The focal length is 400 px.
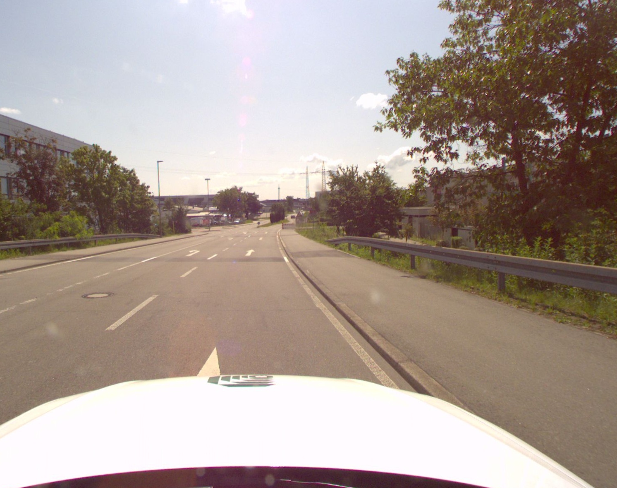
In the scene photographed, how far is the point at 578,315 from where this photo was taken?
5934 mm

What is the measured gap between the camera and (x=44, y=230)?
19603 millimetres

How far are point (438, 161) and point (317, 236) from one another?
58.5ft

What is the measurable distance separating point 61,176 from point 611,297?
2747 cm

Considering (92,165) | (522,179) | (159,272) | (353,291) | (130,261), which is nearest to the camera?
(353,291)

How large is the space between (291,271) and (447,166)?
19.5ft

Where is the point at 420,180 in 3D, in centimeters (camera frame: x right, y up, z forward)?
(353, 209, 1402)

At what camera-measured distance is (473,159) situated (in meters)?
17.6

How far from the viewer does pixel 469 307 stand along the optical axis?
268 inches

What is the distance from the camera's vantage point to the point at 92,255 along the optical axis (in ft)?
62.0

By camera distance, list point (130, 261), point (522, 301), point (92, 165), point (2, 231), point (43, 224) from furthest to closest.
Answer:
1. point (92, 165)
2. point (43, 224)
3. point (2, 231)
4. point (130, 261)
5. point (522, 301)

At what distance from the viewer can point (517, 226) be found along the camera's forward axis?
1339 cm

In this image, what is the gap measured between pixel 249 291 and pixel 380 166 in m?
32.5

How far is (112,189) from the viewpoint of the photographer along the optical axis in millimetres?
31451

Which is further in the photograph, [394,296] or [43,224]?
[43,224]

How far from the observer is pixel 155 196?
134 ft

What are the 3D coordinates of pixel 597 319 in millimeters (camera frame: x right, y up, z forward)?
(3403, -879, 5669)

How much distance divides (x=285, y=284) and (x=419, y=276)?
313 centimetres

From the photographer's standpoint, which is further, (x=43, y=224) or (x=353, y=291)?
(x=43, y=224)

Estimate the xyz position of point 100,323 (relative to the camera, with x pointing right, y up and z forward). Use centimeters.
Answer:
(-324, -123, 581)

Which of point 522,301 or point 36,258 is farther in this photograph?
point 36,258

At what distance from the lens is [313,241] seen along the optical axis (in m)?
29.5

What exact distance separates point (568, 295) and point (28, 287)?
1072cm
